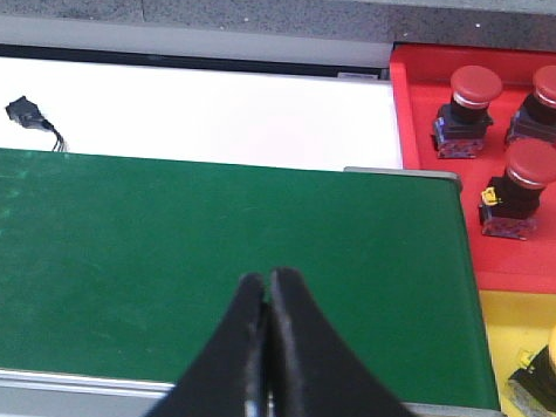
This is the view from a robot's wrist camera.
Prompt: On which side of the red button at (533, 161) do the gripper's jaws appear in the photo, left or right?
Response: Left

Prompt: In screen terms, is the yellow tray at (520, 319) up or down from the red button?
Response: Down

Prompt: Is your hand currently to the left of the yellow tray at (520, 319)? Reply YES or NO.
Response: YES

